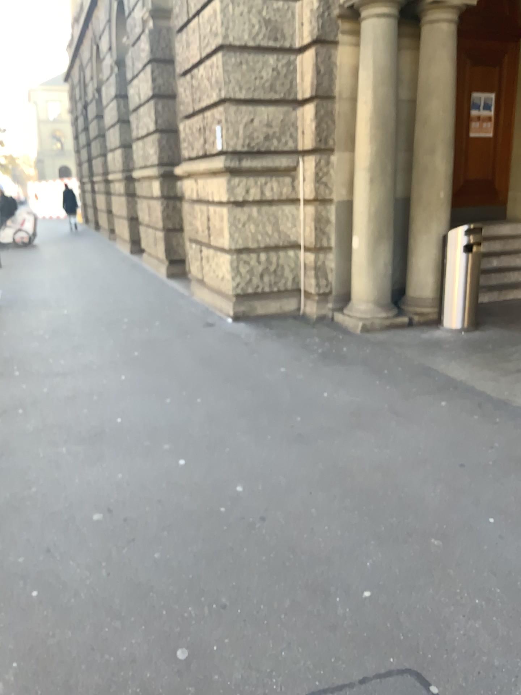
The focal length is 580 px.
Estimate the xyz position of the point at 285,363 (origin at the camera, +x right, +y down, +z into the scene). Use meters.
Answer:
(0.21, 0.20, 4.89)

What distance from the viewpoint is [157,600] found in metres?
2.20

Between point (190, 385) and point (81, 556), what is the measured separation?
6.81 feet

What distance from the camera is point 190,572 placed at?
235 cm

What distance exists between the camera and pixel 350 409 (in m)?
3.97

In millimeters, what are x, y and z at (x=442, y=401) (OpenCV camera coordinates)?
(1263, 428, 4031)

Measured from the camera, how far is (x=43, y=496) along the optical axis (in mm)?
2936

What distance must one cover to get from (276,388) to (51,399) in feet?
5.40

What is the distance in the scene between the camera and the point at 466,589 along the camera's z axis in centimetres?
225

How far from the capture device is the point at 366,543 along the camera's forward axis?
2.53 metres

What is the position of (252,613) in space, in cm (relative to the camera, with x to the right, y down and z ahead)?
(-3, 100, 213)

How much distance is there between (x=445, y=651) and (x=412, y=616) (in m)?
0.17

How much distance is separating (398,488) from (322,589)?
34.6 inches

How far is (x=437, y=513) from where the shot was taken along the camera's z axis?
274 cm

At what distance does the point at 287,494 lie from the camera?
2941 mm

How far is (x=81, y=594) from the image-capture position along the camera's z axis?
7.32 ft

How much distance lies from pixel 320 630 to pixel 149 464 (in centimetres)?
151

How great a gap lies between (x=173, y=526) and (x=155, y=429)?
3.70 ft
